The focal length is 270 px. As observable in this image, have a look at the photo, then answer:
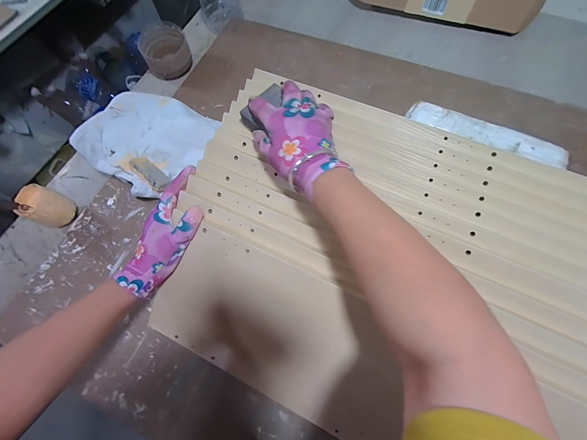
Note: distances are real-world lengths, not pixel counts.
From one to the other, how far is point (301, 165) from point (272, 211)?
0.085 meters

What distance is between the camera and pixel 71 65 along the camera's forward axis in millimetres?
1177

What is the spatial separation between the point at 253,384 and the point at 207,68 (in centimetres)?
65.4

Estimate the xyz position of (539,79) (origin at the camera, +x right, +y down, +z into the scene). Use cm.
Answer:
(53.3, -30.4, 57.6)

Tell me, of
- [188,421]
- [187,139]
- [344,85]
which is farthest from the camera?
[344,85]

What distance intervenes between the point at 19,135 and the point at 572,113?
1883 millimetres

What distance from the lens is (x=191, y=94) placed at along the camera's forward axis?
60.5 centimetres

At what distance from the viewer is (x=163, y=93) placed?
2.002ft

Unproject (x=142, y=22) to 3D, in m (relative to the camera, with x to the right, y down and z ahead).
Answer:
(-0.770, -1.011, 1.359)

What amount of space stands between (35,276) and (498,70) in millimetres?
1014

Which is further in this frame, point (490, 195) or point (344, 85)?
point (344, 85)

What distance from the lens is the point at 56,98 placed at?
120.9 cm

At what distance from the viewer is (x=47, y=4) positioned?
0.824 meters

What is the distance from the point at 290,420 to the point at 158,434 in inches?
7.16

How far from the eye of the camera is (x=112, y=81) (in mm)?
1163

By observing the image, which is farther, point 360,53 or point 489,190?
point 360,53

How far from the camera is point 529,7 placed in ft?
1.887

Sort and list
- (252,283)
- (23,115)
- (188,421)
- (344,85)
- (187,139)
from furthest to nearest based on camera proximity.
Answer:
(23,115)
(344,85)
(187,139)
(188,421)
(252,283)

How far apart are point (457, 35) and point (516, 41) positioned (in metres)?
0.128

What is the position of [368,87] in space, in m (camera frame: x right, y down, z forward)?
(0.164, -0.291, 0.584)

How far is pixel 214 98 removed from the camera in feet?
1.930

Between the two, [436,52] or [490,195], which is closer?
[490,195]

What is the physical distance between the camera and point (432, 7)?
0.621 metres
